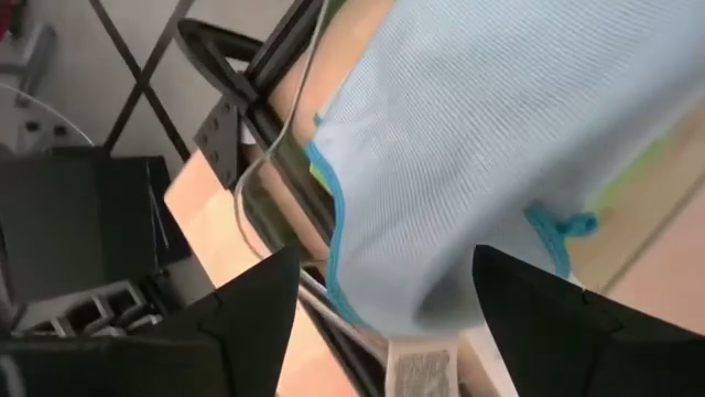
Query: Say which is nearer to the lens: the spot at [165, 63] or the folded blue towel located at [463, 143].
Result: folded blue towel located at [463, 143]
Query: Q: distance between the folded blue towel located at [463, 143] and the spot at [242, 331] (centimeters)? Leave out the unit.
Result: 10.8
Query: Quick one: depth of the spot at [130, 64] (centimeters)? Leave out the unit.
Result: 178.1
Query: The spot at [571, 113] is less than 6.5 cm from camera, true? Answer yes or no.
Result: no
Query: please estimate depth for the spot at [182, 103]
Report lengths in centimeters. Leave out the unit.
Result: 163.0
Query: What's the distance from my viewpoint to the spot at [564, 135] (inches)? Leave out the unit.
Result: 4.7
